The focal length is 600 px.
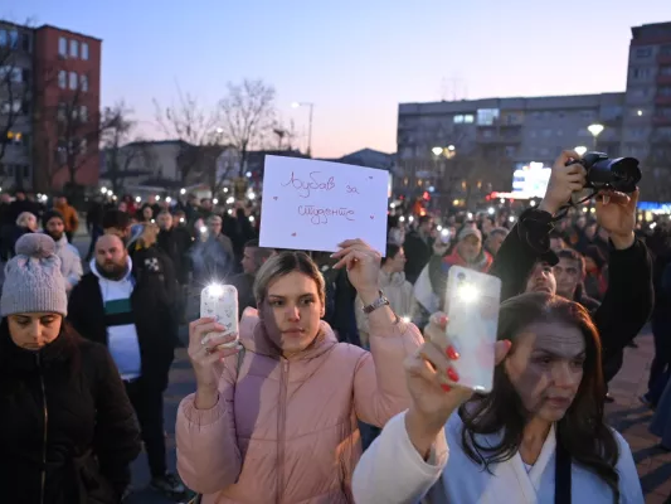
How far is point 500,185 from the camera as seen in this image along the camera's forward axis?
61630mm

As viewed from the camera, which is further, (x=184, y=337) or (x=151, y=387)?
(x=184, y=337)

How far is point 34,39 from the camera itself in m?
61.1

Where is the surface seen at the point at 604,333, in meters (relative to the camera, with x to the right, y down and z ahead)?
(1.15, 0.35, 2.57)

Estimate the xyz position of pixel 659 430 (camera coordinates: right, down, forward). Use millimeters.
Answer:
(2585, 1424, 4809)

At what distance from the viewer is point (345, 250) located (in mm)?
2519

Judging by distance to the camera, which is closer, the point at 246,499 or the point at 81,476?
the point at 246,499

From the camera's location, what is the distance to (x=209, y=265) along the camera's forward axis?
10.2 meters

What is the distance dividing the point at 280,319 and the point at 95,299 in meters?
2.54

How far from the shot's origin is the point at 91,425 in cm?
287

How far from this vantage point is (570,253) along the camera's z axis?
5.08m

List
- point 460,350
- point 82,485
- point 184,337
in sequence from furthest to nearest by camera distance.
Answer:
point 184,337 > point 82,485 > point 460,350

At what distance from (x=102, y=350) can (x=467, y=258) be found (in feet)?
16.5

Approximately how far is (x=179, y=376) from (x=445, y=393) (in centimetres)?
689

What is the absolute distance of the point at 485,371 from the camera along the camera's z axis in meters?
1.22

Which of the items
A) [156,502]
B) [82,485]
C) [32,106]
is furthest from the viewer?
[32,106]

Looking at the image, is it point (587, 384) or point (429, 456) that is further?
point (587, 384)

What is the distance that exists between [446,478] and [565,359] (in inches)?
21.7

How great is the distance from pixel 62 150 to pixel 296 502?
6147cm

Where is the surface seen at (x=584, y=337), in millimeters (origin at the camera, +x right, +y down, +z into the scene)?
(841, 287, 2027)

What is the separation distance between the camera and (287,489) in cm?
232

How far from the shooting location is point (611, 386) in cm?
841

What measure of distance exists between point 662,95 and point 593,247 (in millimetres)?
80497
